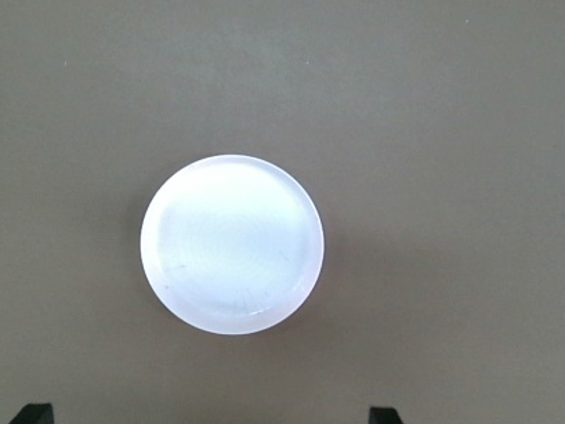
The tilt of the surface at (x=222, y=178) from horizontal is 11°.
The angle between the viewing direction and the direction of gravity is 8°.
